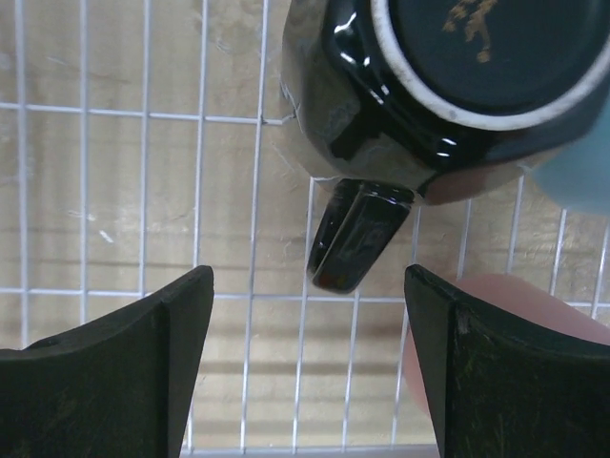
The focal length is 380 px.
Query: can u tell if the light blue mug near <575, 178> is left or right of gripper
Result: right
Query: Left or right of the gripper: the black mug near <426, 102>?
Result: right
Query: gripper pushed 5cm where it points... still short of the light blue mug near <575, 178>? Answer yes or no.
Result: No
